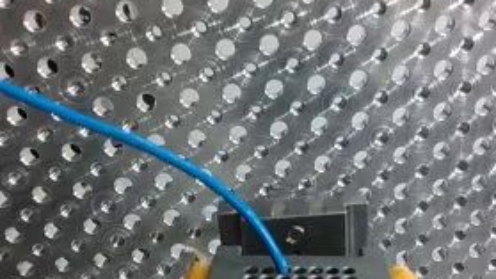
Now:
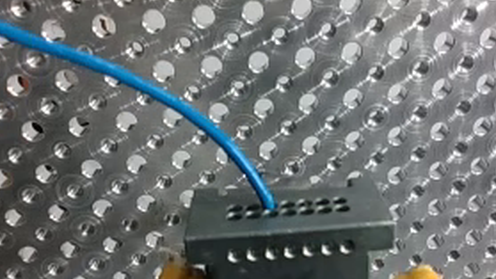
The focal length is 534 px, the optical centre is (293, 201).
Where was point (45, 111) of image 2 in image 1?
[83, 133]
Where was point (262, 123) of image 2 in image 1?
[277, 143]
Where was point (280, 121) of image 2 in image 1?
[293, 142]
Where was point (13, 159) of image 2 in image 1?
[53, 177]
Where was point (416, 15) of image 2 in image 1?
[417, 45]
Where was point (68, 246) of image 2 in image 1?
[100, 256]
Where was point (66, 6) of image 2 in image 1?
[104, 40]
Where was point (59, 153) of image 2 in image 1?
[94, 172]
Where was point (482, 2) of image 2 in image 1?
[478, 32]
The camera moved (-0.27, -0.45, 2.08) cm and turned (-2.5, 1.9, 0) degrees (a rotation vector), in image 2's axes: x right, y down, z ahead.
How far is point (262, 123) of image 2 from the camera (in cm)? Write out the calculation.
In image 1: (277, 143)
Lens distortion: small
Corrected for the turn = (277, 143) rotated by (2.5, -1.9, 0) degrees = (259, 119)
Disparity in y = 119 − 123 = -4 px, too small to triangulate
Depth by eye ≈ 23.9 cm
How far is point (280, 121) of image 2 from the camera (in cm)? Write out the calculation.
In image 1: (293, 142)
Lens distortion: small
Corrected for the turn = (293, 142) rotated by (2.5, -1.9, 0) degrees = (275, 118)
Disparity in x = 275 − 280 = -5 px, too small to triangulate
Depth by eye ≈ 23.9 cm
